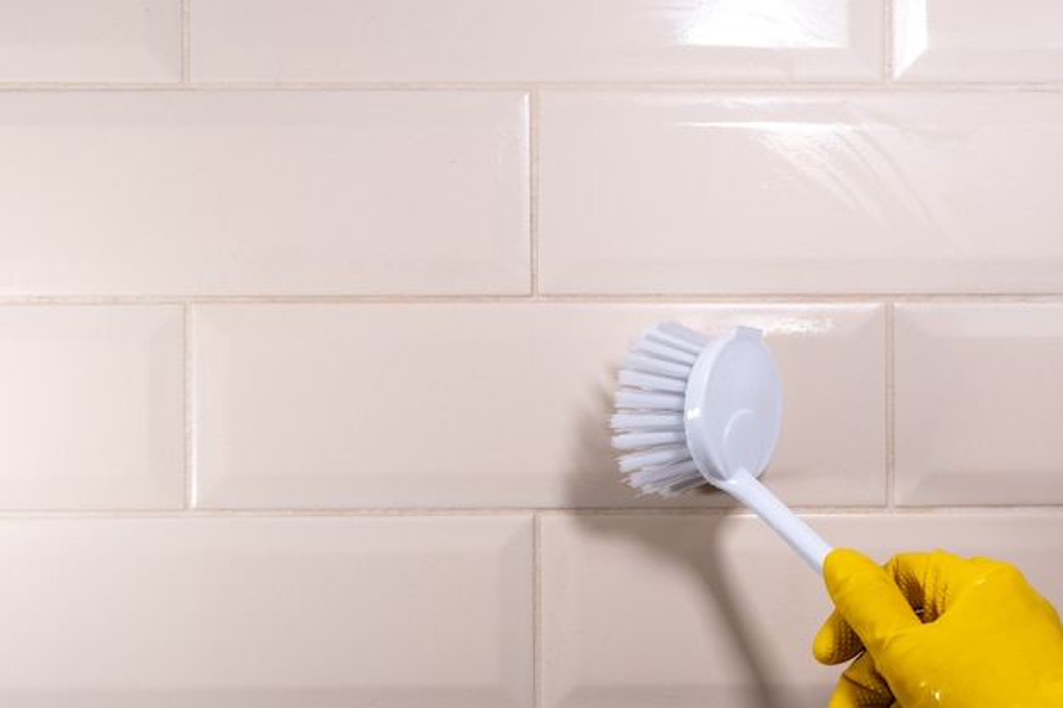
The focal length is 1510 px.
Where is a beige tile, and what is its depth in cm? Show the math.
Position in the image: (500, 401)
Edges: (199, 406), (882, 401)
Size in pixels = √((882 − 199)² + (406 − 401)²) = 683 px
Actual size ≈ 28.7 cm
Depth = focal length × actual size / size in pixels = 1510 × 28.7 / 683 = 63.5 cm
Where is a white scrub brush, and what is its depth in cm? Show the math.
Position in the image: (705, 421)
Edges: (641, 335), (821, 573)
Size in pixels = √((821 − 641)² + (573 − 335)²) = 298 px
Actual size ≈ 11.7 cm
Depth = focal length × actual size / size in pixels = 1510 × 11.7 / 298 = 59.3 cm
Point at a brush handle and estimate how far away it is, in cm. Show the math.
Position in the image: (778, 516)
Edges: (731, 476), (824, 557)
Size in pixels = √((824 − 731)² + (557 − 476)²) = 123 px
Actual size ≈ 4.8 cm
Depth = focal length × actual size / size in pixels = 1510 × 4.8 / 123 = 58.9 cm
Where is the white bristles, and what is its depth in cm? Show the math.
Position in the image: (658, 410)
Edges: (652, 493), (661, 323)
Size in pixels = √((661 − 652)² + (493 − 323)²) = 170 px
Actual size ≈ 6.7 cm
Depth = focal length × actual size / size in pixels = 1510 × 6.7 / 170 = 59.5 cm
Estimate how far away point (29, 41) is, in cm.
63.5
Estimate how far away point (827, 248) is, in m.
0.637
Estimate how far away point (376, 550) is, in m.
0.633
